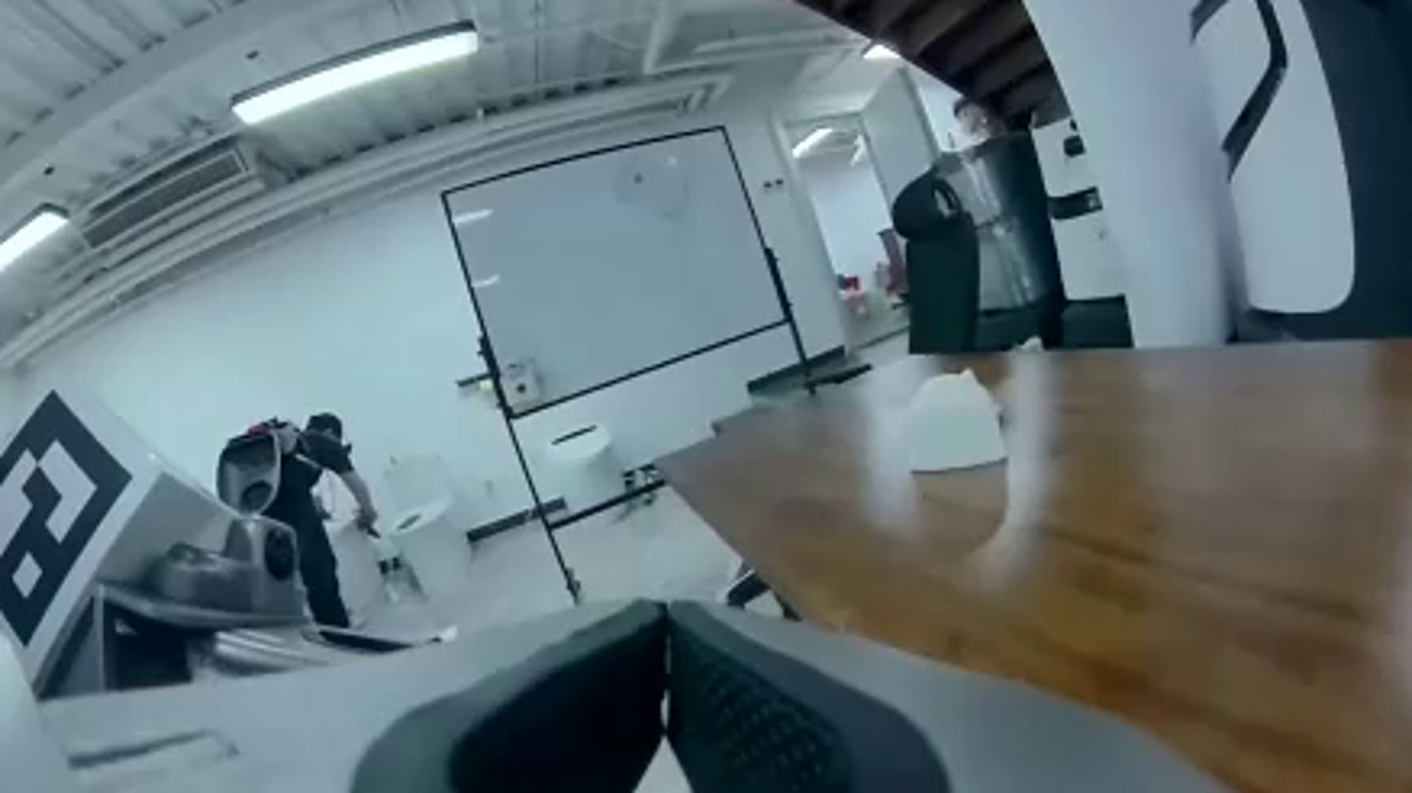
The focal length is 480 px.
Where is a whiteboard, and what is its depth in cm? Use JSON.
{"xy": [610, 262], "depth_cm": 182.7}
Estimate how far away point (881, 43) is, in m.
2.441
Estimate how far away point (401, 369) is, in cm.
303.5
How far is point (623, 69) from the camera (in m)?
3.235
